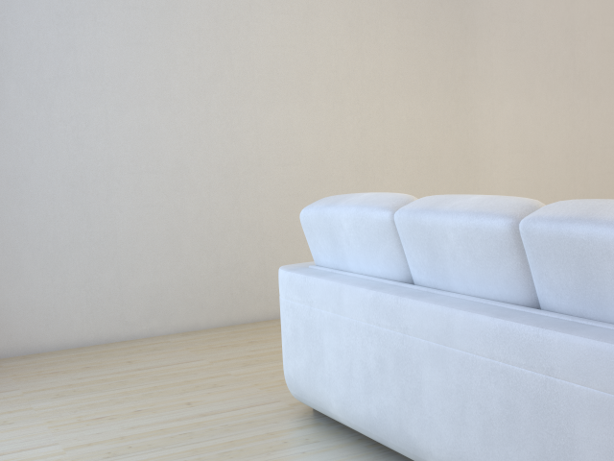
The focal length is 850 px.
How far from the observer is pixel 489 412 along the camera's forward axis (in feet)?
7.14

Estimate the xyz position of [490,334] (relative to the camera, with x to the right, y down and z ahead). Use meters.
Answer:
(0.47, 0.26, 2.15)

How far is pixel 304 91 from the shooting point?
526 centimetres

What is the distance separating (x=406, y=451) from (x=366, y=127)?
10.5ft

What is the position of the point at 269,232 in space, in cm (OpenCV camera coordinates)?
(-23, 2, 521)

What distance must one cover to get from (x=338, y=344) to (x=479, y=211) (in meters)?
0.81

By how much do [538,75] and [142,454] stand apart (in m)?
4.32

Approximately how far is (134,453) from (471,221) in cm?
145

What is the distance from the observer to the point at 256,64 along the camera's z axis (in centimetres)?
511

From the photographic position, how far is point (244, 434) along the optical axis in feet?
10.1

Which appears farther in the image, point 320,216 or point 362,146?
point 362,146

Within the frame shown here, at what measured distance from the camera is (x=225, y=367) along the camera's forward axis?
409cm

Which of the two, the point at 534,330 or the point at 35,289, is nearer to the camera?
the point at 534,330

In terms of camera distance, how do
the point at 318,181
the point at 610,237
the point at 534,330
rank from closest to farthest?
the point at 610,237 < the point at 534,330 < the point at 318,181

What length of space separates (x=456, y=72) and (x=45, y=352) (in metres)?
3.20

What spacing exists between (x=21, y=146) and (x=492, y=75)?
318cm

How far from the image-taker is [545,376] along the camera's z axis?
6.52 feet

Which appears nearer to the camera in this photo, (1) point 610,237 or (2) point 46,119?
(1) point 610,237

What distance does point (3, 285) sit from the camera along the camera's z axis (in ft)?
14.8

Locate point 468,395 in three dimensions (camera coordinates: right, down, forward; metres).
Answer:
(0.43, 0.44, 2.25)

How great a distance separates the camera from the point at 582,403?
1.88 meters

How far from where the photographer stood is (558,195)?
6267mm

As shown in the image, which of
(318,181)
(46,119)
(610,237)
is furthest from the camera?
(318,181)
